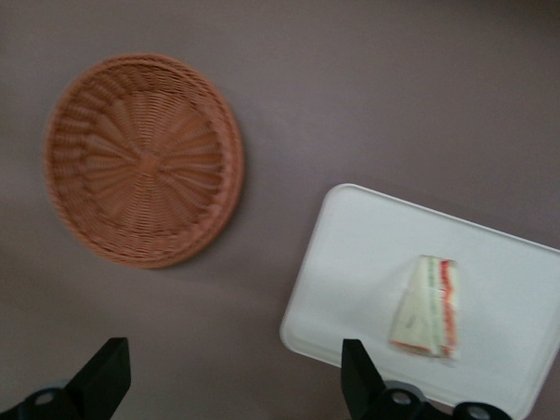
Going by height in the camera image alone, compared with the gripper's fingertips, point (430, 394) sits lower.
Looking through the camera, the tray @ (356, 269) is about 53.2 centimetres away.
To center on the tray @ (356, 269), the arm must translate right.
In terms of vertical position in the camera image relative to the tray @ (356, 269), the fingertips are further down.
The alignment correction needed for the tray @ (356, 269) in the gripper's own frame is 14.8 centimetres to the right and 7.1 centimetres down.
